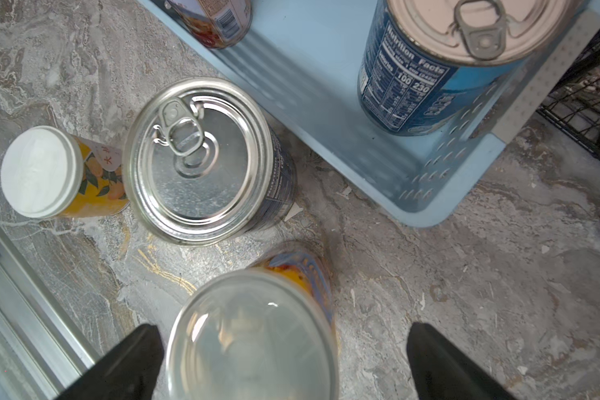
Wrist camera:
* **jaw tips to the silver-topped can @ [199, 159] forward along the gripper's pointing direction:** 7.6 cm
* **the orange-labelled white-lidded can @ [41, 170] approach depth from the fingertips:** 12.3 cm
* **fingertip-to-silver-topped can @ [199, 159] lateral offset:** Left 5.0 cm
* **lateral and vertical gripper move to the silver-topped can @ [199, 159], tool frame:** Left 5.0 cm; up 3.2 cm
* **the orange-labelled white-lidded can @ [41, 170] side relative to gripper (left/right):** Left
